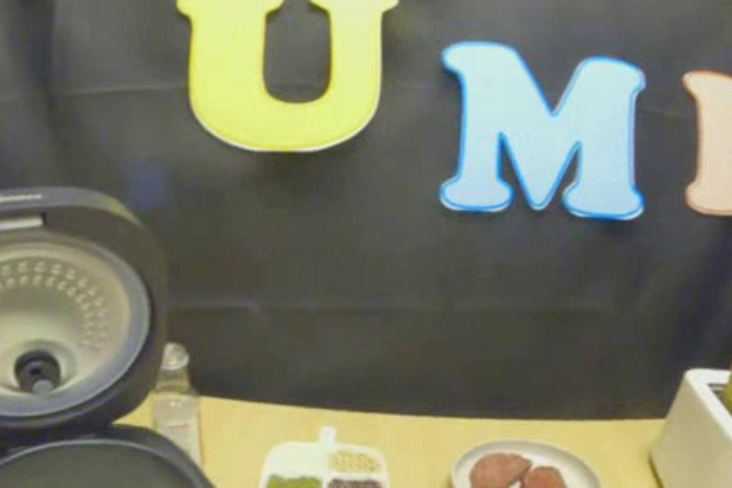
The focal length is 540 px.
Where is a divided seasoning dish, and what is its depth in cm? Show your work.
Location: (322, 475)
Edges: (261, 472), (386, 472)
Apparent size = 386 - 261 = 125 px
Real size ≈ 17.3 cm
Distance from the camera = focal length · real size / apparent size = 540 · 17.3 / 125 = 74.7 cm
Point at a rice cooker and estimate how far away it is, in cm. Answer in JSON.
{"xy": [29, 273], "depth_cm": 40.3}
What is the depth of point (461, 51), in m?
0.793
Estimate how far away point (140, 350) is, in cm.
48.5
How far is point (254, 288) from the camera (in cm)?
92.5
